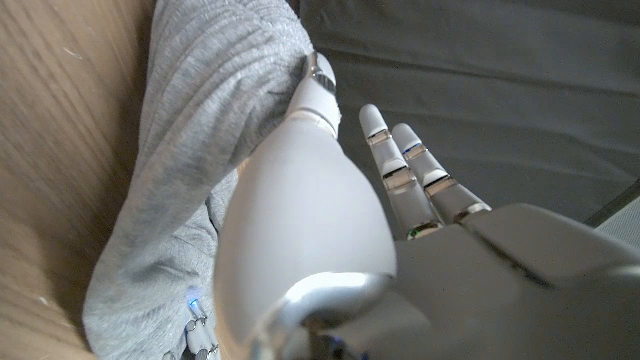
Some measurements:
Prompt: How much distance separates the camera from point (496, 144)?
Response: Point (496, 144) sits about 47.7 cm away.

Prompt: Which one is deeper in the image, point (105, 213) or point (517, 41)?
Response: My answer is point (517, 41).

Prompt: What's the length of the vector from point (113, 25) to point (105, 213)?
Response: I get 11.8 cm.

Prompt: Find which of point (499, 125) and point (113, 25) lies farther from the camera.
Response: Point (499, 125) sits farther back.

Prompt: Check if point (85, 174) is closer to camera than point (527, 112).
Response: Yep

